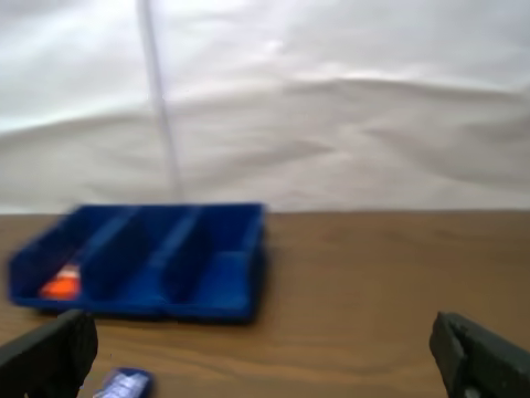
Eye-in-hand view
(1) How much approach distance remains between the fingertips and the blue plastic three-bay tray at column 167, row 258?
[1] 357 millimeters [2] 249 millimeters
Solution: 2
(2) For the blue plastic three-bay tray, what's the left/right correction for the gripper?
[1] 116 millimeters right [2] 116 millimeters left
Solution: 2
